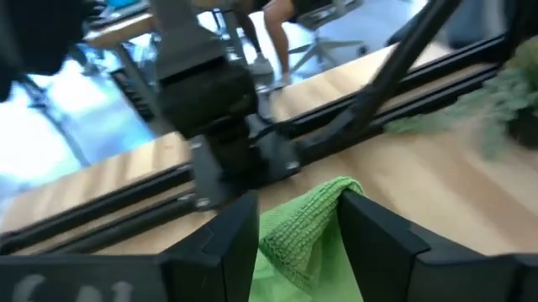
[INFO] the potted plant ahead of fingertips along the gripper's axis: 5.8 inches
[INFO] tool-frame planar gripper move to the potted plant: 7.7 inches to the right / 0.7 inches up
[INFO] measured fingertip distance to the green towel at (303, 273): 1.1 inches
